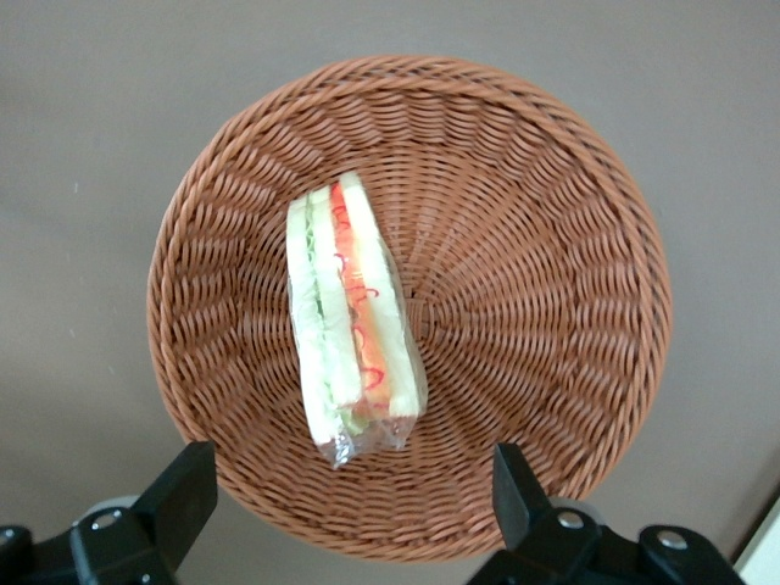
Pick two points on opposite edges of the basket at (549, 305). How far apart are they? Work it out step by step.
Physical size ~ 29.2 cm
Opposite edges: (184, 438), (629, 176)
Apparent size = sqrt((629 - 184)**2 + (438 - 176)**2) = 516 px
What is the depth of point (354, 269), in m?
0.23
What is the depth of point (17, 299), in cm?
32.3
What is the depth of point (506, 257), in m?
0.30
